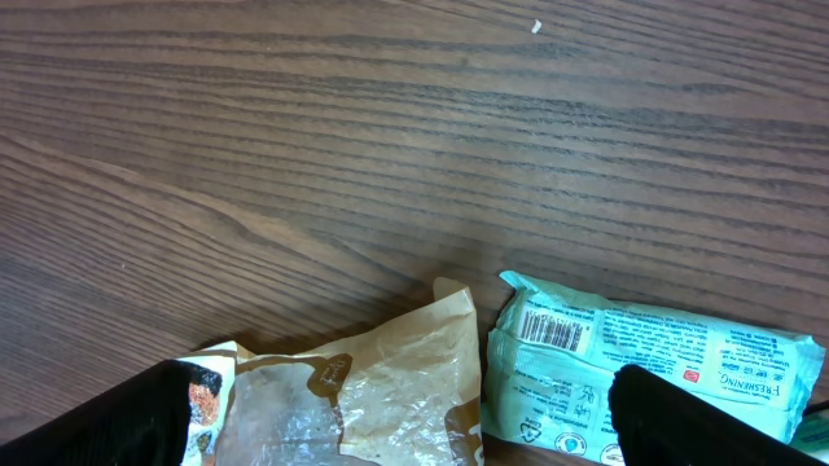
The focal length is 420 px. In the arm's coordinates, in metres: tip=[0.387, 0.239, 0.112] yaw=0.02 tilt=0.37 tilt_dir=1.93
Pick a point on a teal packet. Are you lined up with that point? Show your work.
Teal packet: at (567, 334)
Spot straight below the gripper: (436, 298)
Error right in the picture ≈ 0.057 m
Error up in the picture ≈ -0.016 m
Picture right, in the arm's axes = (cos(yaw), sin(yaw)) = (cos(0.02), sin(0.02)) = (1.000, 0.020)
Picture up, in the arm's axes = (-sin(yaw), cos(yaw)) = (-0.020, 1.000)
Move = error right × picture right + error up × picture up = 0.057 × (1.000, 0.020) + (-0.016) × (-0.020, 1.000) = (0.057, -0.015) m
Goal = tip + move = (0.387, 0.239) + (0.057, -0.015) = (0.444, 0.224) m
Length of the move = √(0.057² + (-0.015)²) = 0.059 m
Lined up (within 0.02 m)? 0.059 ≥ 0.02, so no
